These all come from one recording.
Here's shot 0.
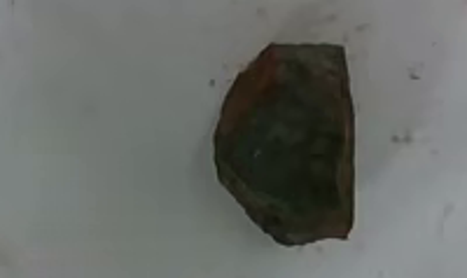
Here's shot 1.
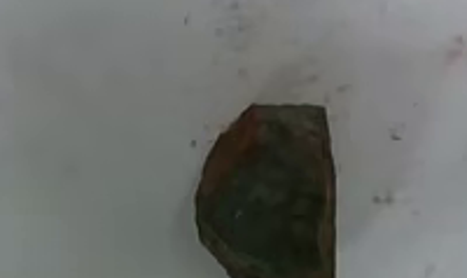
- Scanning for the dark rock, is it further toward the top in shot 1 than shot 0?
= no
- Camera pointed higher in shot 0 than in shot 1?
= no
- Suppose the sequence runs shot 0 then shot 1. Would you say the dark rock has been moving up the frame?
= no
